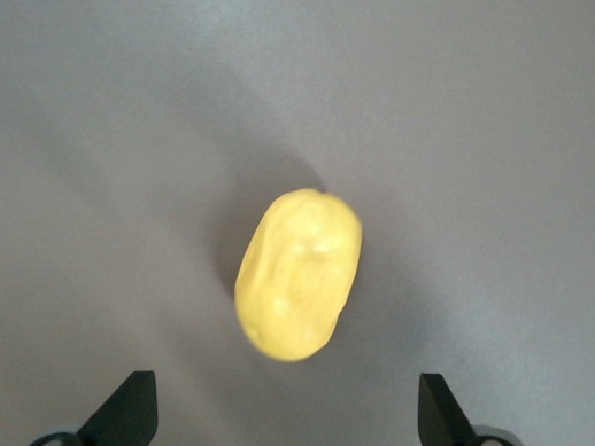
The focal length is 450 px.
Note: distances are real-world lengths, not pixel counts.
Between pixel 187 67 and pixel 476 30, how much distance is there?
0.155 m

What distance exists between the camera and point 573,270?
257mm

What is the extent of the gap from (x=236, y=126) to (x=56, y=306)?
151 mm

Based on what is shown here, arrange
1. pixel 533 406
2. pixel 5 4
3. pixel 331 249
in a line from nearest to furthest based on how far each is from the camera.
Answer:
pixel 331 249 → pixel 5 4 → pixel 533 406

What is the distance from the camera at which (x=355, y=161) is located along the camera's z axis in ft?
0.812

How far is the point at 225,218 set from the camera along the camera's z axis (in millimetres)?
255

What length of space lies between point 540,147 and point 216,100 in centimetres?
18.1

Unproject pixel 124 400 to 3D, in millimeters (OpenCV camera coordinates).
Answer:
(-50, 52, 129)

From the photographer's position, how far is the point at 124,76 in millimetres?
242

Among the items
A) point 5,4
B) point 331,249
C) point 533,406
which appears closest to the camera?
point 331,249

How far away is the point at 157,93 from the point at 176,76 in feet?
0.045

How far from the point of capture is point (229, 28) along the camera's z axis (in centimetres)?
23.7

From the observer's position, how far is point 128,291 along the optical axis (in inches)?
10.37

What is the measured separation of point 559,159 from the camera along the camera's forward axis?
245 mm

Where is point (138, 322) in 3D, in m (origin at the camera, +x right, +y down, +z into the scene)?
(-0.095, 0.060, 0.267)

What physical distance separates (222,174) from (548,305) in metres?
0.209

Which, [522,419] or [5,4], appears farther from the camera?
[522,419]

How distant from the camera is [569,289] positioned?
0.849ft

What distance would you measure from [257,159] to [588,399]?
0.842ft

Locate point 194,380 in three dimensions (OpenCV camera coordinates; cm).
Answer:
(-6.3, 9.7, 27.3)

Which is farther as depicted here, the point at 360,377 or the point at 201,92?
the point at 360,377

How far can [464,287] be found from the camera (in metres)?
0.259

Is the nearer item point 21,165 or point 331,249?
point 331,249
